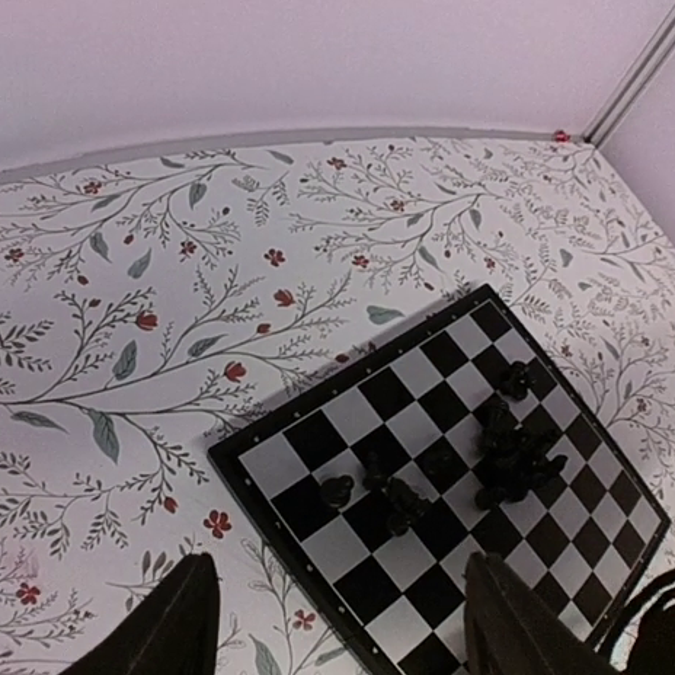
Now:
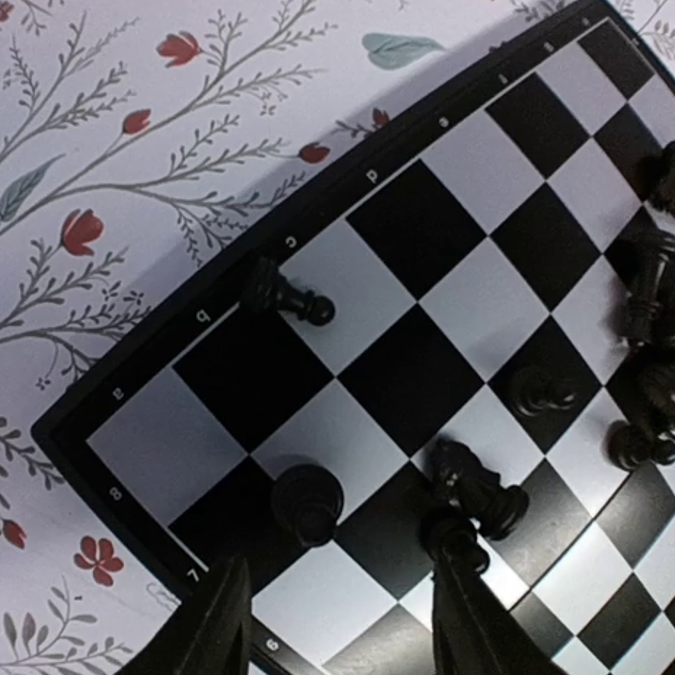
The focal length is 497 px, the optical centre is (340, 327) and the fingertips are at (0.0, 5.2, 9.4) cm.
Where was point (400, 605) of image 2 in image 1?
[374, 557]
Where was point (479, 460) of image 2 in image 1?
[410, 488]
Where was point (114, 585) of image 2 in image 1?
[223, 538]
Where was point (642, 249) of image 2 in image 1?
[489, 408]
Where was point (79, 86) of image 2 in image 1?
[235, 303]
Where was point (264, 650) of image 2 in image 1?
[304, 571]
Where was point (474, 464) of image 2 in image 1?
[407, 489]
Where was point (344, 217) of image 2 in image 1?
[356, 385]
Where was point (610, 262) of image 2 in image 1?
[475, 416]
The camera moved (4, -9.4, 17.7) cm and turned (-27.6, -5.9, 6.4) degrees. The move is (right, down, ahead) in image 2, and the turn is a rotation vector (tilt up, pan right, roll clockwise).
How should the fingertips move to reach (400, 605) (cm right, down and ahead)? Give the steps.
In image 1: (374, 557)
Lens distortion: large, but it mostly cancels out here
Without the rotation = (374, 557) rotated by (27.6, 5.9, -6.4) degrees = (432, 297)
Parallax in y = 297 − 605 = -308 px
Pixels from centre = 297 − 327 = -30 px
Depth = (focal length × move down − pixels from centre × move ahead) / parallax = (497 × (-9.4) − (-30) × 17.7) / (-308) = (-4671.8 − (-531)) / (-308) = -4140.8 / (-308) = 13.4 cm
Right of the camera ≈ 1.8 cm
Down from the camera ≈ 8.4 cm
Offset = (right, down, depth) − fingertips = (1.8, 8.4, 13.4) − (0.0, 5.2, 9.4) = (1.8, 3.2, 4.0) cm
Would closing now pinch that exact spot? no
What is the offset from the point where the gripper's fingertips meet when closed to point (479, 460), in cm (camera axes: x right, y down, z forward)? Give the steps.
In image 1: (410, 488)
Lens distortion: small
Without the rotation = (410, 488) rotated by (27.6, 5.9, -6.4) degrees = (465, 232)
Parallax in y = 232 − 460 = -228 px
Pixels from centre = 232 − 327 = -95 px
Depth = (focal length × move down − pixels from centre × move ahead) / parallax = (497 × (-9.4) − (-95) × 17.7) / (-228) = (-4671.8 − (-1681.5)) / (-228) = -2990.3 / (-228) = 13.1 cm
Right of the camera ≈ 3.9 cm
Down from the camera ≈ 3.7 cm
Offset = (right, down, depth) − fingertips = (3.9, 3.7, 13.1) − (0.0, 5.2, 9.4) = (3.9, -1.5, 3.7) cm
Would closing now pinch that exact spot? no
